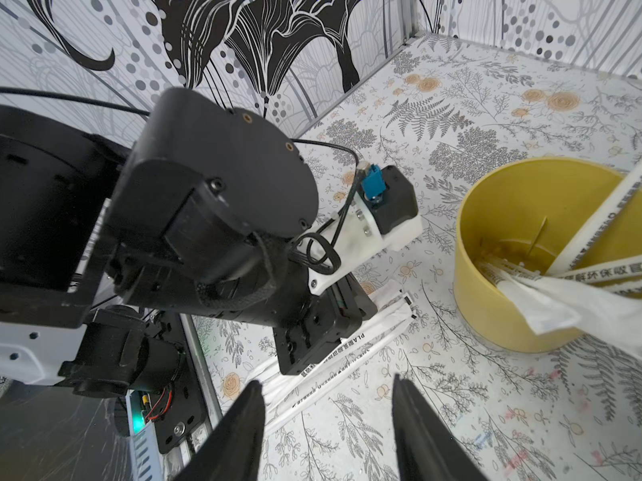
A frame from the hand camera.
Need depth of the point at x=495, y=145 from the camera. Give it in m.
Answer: Approximately 0.398 meters.
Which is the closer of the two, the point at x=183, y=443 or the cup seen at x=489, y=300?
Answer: Pretty sure it's the cup seen at x=489, y=300.
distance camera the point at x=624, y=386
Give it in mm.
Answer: Roughly 234 millimeters from the viewpoint.
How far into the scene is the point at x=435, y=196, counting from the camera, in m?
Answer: Depth: 0.394 meters.
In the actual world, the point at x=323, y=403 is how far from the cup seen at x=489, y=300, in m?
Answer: I get 0.226 meters.
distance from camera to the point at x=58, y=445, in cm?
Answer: 42.1 centimeters from the camera.
